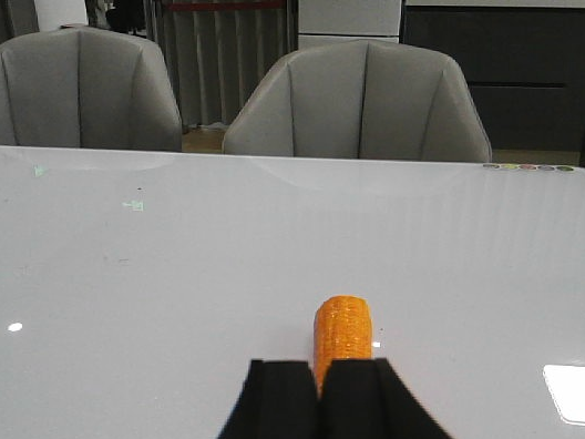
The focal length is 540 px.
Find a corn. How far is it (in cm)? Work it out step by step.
Pixel: (341, 328)
Edge pixels: (314, 345), (372, 345)
Apparent size = 372 − 314 = 58 px
Actual size ≈ 4.0 cm
Depth = focal length × actual size ÷ apparent size = 540 × 4.0 ÷ 58 = 37.2 cm
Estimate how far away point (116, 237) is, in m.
0.609
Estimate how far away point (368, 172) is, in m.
0.836
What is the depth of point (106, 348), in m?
0.425
